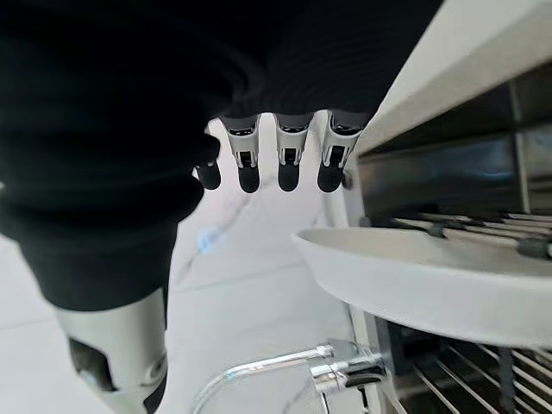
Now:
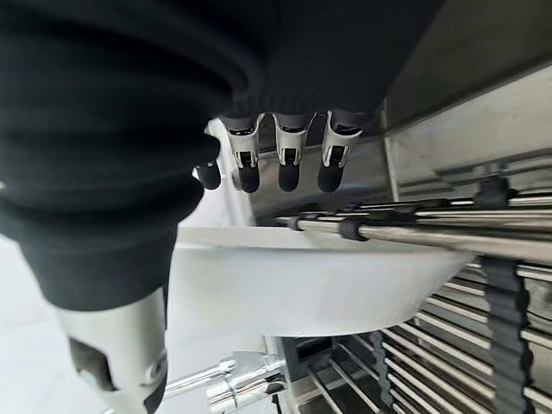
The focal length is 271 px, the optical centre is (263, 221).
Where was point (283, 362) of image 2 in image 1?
[386, 355]
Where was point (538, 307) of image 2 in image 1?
out of view
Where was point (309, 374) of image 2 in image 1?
[414, 371]
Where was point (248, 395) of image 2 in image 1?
[347, 381]
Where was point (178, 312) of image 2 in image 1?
[362, 304]
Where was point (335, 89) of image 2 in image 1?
on the gripper
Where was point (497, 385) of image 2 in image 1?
out of view
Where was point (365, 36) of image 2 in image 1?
on the gripper
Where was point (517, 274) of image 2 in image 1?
out of view
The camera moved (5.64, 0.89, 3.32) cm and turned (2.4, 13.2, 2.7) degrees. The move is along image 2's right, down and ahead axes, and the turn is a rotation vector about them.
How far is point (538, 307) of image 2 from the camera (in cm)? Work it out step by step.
Same point in image 1: out of view, so can't triangulate
Depth ~ 12.6 cm
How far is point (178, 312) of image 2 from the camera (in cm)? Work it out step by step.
Same point in image 1: (362, 304)
Lens distortion: small
Corrected for the turn = (362, 304) rotated by (-2.4, -13.2, -2.7) degrees = (300, 308)
Parallax in x = 300 - 178 = 122 px
Pixels from centre = 300 - 263 = 37 px
Depth = (focal length * move right - pixels from centre * move ahead) / parallax = (271 * 5.64 - 37 * 3.32) / 122 = (1528.44 - 122.84) / 122 = 1405.6 / 122 = 11.5 cm
